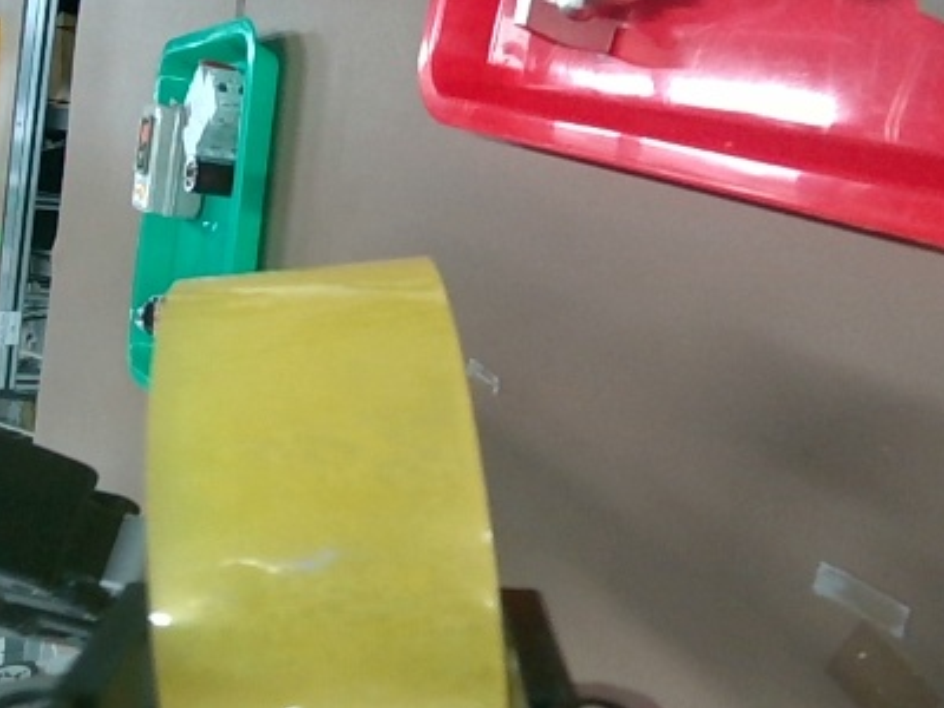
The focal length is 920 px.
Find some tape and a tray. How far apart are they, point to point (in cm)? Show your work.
Tape: at (329, 640), depth ~ 12.7 cm
Tray: at (779, 83), depth ~ 32.0 cm
Difference in the image plane ~ 19.0 cm
Depth difference = 32.0 - 12.7 = 19.3 cm
Total distance = sqrt(difference in the image plane**2 + depth difference**2) = sqrt(19.0**2 + 19.3**2) = 27.1 cm
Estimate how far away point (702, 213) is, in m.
0.348
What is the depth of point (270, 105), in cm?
71.2
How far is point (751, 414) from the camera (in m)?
0.324
